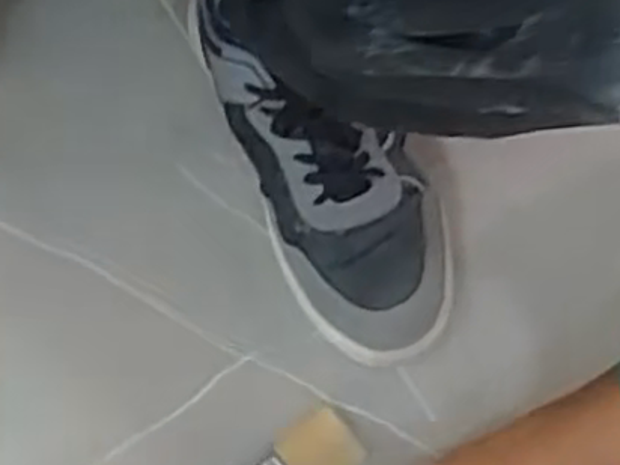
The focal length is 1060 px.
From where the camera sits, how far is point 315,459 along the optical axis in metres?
0.630

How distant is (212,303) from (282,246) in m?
0.061

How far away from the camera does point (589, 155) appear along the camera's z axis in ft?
2.570

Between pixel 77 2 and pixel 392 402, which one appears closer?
pixel 392 402

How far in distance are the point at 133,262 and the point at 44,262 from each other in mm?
58

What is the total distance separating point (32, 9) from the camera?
719 mm

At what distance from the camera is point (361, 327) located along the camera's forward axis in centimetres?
62.6

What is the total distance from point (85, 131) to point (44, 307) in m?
0.123

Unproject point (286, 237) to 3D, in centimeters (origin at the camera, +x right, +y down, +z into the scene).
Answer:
(-1.4, 0.3, 63.1)

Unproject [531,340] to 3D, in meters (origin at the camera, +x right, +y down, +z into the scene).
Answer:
(0.134, 0.066, 0.647)

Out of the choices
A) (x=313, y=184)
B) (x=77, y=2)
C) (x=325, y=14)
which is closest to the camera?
(x=325, y=14)

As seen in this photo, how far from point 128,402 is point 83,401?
28 millimetres

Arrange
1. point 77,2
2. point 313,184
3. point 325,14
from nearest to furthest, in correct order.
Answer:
point 325,14 < point 313,184 < point 77,2

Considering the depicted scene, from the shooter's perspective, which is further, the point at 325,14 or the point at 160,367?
the point at 160,367

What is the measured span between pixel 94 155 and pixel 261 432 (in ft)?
0.706

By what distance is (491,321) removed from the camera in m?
0.651

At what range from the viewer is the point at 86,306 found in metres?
0.670

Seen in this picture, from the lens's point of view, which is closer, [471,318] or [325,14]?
[325,14]

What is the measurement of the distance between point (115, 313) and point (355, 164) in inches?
7.11

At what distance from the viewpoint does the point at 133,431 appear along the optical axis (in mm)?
643

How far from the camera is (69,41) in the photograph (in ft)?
2.357

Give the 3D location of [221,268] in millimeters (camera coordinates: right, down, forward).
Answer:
(-56, 23, 671)

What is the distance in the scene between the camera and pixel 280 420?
0.640 metres
